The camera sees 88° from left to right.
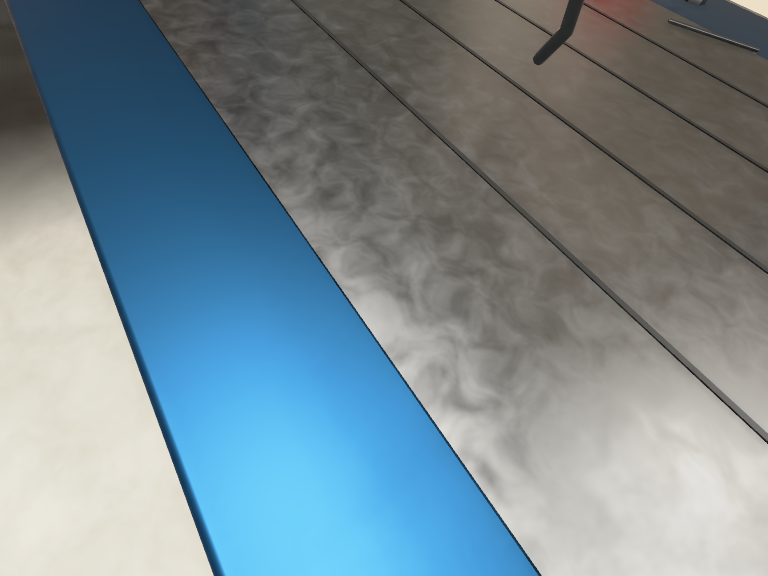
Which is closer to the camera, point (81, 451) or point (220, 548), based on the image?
point (220, 548)

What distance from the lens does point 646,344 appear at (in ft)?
1.803

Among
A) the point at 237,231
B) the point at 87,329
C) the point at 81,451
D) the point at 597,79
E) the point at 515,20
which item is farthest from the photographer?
the point at 87,329

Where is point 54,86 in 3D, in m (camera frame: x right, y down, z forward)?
(-0.609, -0.372, 0.739)

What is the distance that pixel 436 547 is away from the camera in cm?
39.7

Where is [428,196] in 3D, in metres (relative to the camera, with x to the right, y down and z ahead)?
(0.074, -0.153, 0.669)

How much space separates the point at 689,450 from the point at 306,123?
76.0 centimetres

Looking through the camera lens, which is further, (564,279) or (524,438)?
(564,279)

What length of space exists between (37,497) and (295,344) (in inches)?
46.91

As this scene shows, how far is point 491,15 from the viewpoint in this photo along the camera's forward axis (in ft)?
3.622

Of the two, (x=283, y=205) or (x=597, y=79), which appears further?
(x=597, y=79)

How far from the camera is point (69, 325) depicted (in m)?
1.423

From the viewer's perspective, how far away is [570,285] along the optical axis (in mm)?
594

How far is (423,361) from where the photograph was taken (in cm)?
50.0

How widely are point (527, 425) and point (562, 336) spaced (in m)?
0.142

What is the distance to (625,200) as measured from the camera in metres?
0.718

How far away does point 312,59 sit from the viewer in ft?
2.867

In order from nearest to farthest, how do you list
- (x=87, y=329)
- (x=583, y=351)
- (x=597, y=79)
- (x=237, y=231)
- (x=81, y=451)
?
(x=583, y=351) → (x=237, y=231) → (x=597, y=79) → (x=81, y=451) → (x=87, y=329)

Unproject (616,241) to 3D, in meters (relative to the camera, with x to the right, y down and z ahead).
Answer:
(0.382, -0.076, 0.657)

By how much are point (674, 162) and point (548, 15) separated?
641 mm

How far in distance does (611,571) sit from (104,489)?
1.321 meters

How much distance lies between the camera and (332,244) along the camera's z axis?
589 millimetres

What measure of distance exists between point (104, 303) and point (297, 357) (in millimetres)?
1361
